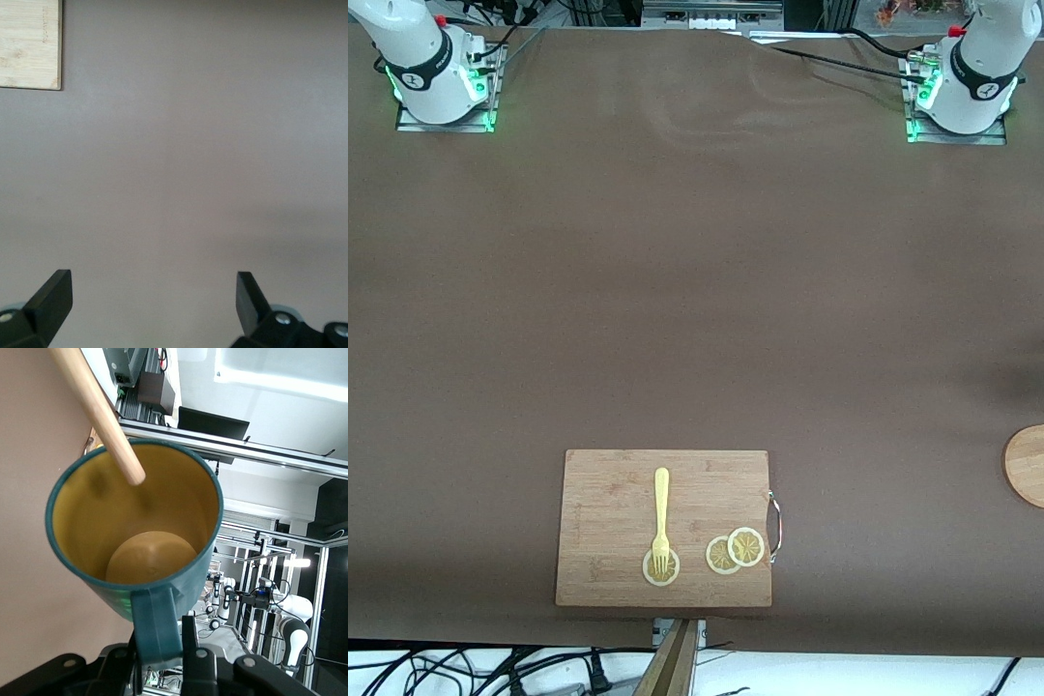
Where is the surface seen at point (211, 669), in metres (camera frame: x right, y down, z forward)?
(0.014, 0.057, 0.106)

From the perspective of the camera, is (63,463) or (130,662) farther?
(63,463)

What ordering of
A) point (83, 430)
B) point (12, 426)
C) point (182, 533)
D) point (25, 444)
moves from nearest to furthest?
point (182, 533)
point (12, 426)
point (25, 444)
point (83, 430)

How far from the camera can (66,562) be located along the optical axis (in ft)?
0.367

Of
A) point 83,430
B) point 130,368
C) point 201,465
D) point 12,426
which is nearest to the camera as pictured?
point 201,465

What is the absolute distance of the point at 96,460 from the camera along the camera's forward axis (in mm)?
143

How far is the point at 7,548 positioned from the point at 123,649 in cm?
43.3

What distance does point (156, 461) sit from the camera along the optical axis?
15.6 cm

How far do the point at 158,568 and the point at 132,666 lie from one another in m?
0.088

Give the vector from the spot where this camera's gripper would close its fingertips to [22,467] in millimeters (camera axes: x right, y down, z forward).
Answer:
(-245, -153, 307)

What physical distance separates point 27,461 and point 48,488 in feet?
0.270

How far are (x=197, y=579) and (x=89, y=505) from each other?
0.238 ft

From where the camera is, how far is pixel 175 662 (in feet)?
0.381

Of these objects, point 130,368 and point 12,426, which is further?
point 130,368

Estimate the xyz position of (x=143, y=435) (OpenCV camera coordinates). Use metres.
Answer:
(-0.088, -0.250, 0.816)

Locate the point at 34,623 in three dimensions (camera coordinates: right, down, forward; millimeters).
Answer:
(-294, 213, 596)

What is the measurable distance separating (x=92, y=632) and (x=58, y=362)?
103.4cm

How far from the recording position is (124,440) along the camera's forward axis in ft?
0.396

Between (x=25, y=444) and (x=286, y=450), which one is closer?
(x=25, y=444)

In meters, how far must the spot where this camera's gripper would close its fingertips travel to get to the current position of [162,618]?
0.056

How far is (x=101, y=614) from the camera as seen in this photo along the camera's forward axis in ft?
3.485

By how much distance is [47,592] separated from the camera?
62.7cm

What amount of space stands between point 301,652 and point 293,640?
60mm

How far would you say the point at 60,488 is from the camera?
0.428 ft

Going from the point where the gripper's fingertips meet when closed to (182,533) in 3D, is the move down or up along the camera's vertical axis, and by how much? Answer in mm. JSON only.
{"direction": "up", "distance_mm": 56}

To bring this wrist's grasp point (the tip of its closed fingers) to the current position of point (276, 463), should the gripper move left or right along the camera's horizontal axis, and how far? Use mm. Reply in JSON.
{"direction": "right", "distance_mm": 294}

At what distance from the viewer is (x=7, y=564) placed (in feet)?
1.570
